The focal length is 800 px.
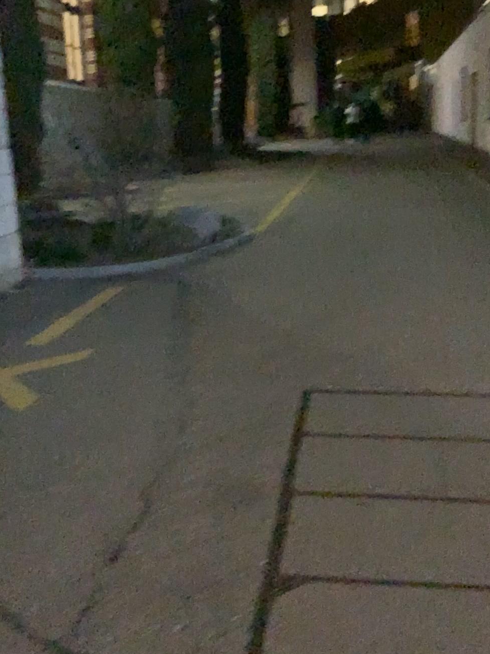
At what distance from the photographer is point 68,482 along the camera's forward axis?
315 cm

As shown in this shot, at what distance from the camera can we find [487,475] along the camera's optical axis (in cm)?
307

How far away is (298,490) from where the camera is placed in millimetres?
3034

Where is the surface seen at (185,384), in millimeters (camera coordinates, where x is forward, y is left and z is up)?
(4200, 310, -299)

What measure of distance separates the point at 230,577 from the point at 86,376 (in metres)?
2.08

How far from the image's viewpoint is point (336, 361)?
14.4 ft

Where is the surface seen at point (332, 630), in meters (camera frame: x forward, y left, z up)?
(2.25, -0.24, -0.83)

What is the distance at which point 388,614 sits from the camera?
231 cm

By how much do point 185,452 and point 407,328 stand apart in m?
2.01

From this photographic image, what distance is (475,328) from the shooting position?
4.84 metres

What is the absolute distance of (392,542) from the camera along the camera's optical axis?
8.78ft

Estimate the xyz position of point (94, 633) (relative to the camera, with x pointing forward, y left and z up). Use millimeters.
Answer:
(2254, 413, -843)

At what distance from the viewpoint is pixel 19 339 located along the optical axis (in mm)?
5009

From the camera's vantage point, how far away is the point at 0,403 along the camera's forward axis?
4.03 m

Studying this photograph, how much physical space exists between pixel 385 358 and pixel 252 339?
850 mm
